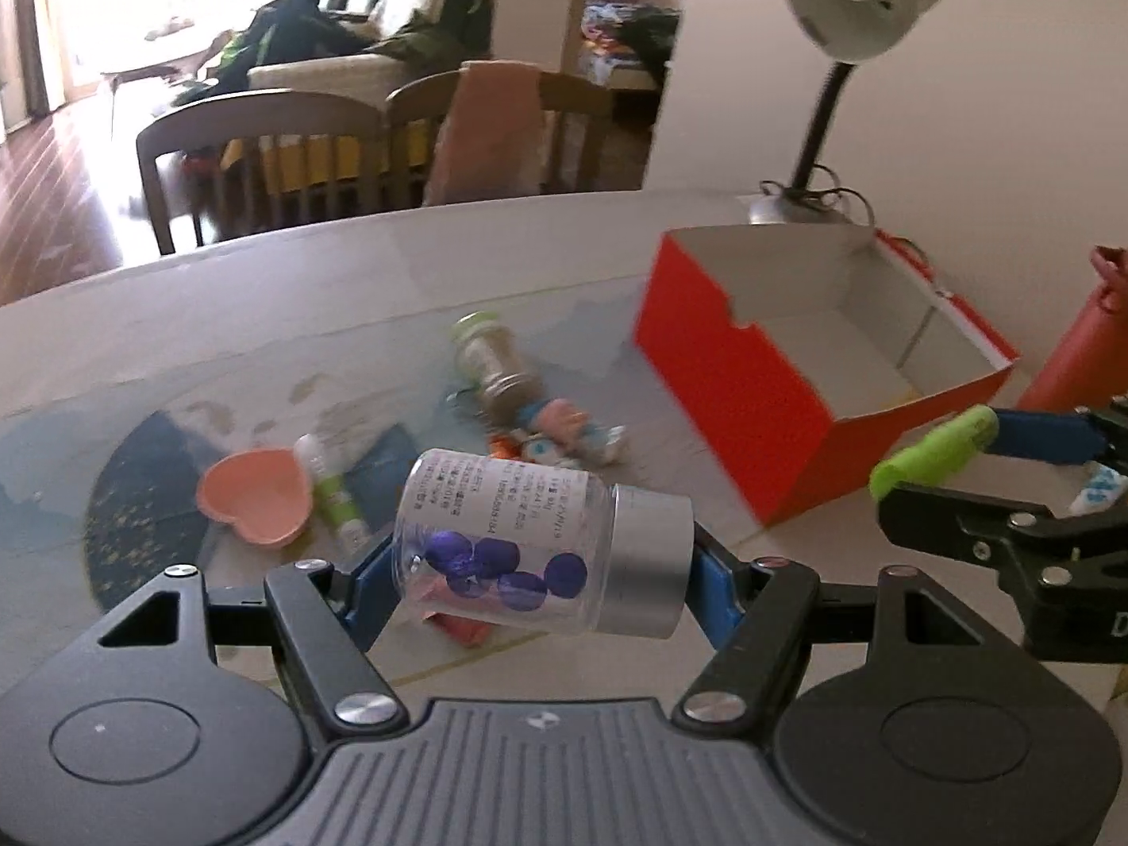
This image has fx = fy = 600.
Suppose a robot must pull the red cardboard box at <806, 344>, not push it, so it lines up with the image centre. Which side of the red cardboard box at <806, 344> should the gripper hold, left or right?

left

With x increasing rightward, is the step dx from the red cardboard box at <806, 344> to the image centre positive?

no

